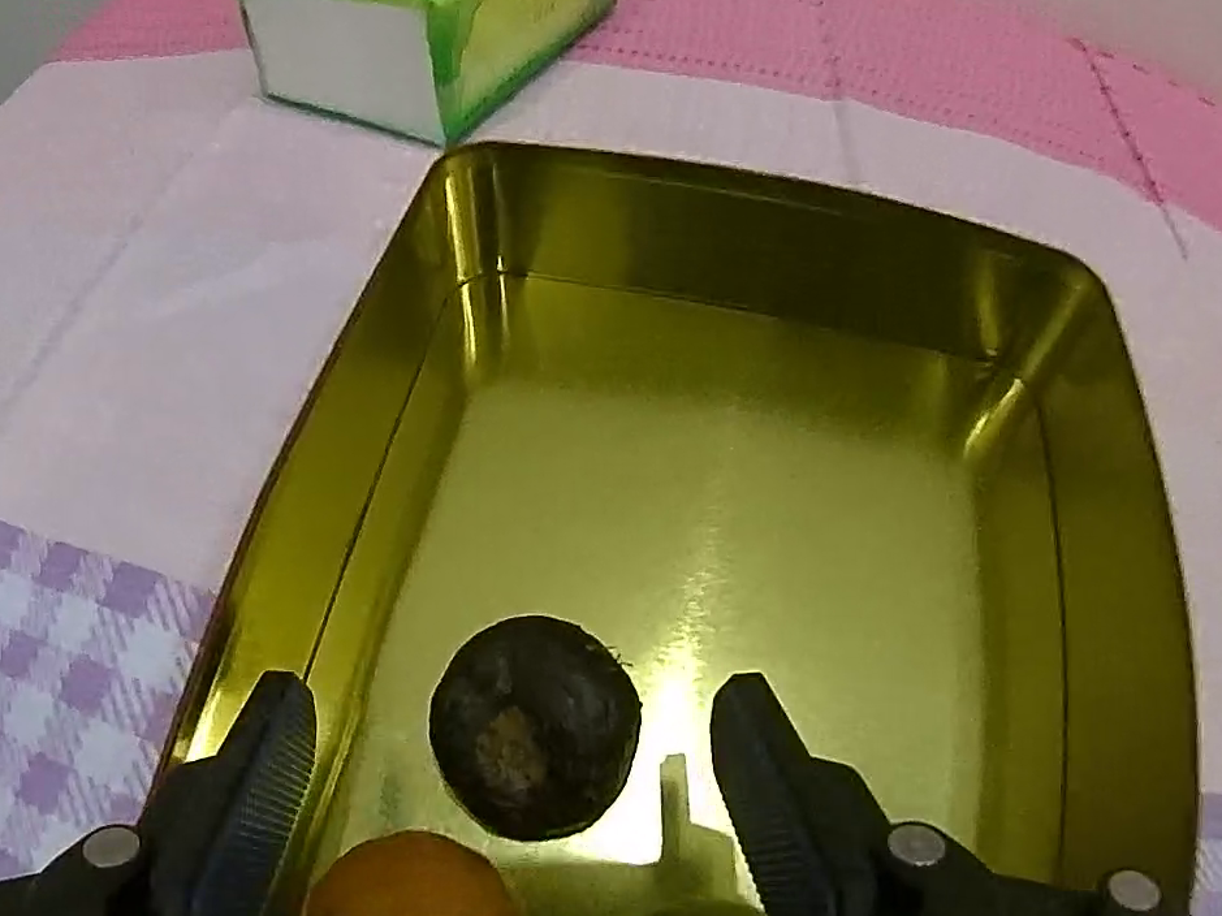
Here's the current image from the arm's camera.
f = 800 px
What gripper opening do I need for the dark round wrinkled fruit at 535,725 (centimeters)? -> roughly 4.0 centimeters
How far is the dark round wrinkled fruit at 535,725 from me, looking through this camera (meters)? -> roughly 0.134 meters
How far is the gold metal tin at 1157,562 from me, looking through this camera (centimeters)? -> roughly 12.4 centimeters
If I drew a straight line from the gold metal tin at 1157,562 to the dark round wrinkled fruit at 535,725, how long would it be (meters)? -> roughly 0.130 meters
